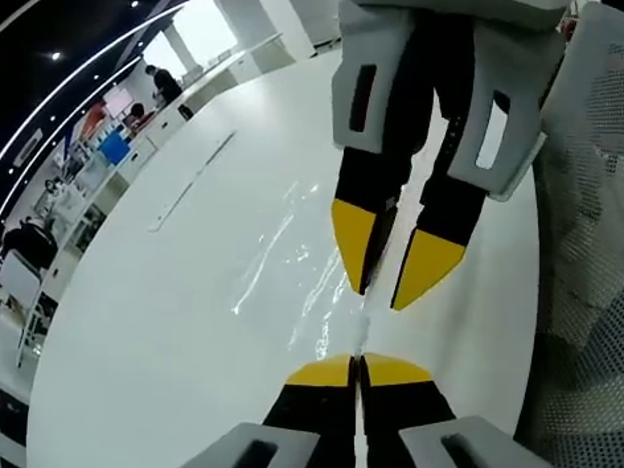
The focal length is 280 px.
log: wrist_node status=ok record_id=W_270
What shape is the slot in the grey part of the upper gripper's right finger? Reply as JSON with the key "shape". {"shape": "elongated slot with rounded corners"}
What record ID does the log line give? The record ID in the log line is W_270.
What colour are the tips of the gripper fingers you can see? Yellow
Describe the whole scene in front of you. Two grippers with yellow tips face each other over a white tabletop, with shiny, clear plastic-looking material near them. Behind the table is a bright room with long light strips on a dark ceiling, cluttered work counters and a person in dark clothing. A grey mesh-like surface is at the right.
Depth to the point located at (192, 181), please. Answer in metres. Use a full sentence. The camera's distance to the point located at (192, 181) comes out to 0.565 meters.
